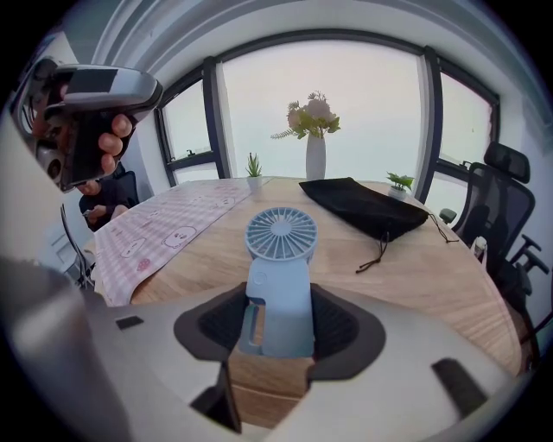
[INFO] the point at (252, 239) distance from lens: 12.0 centimetres
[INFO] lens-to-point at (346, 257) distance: 18.8 centimetres
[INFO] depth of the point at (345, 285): 15.0 centimetres
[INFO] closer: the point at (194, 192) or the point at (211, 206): the point at (211, 206)
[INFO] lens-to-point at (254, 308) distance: 9.9 centimetres
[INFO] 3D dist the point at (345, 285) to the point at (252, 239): 13.2 centimetres
